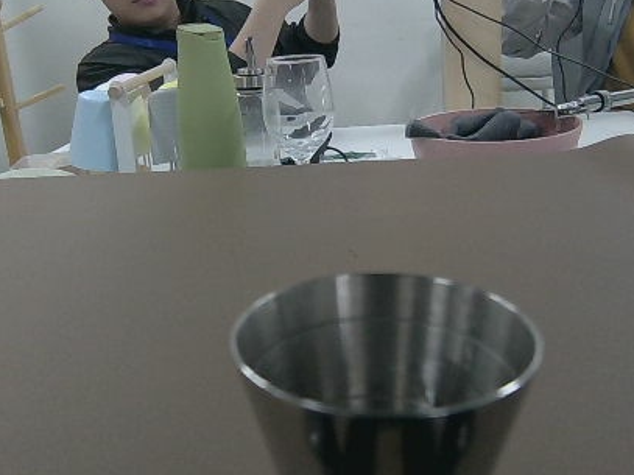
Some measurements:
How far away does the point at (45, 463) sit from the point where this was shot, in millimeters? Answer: I'd estimate 283mm.
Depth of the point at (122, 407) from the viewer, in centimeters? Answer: That's 31.5cm.
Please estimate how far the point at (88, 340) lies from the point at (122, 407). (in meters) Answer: Looks like 0.074m.
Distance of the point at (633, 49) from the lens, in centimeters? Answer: The depth is 147.3cm.
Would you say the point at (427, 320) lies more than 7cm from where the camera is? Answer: yes
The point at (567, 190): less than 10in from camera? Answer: no
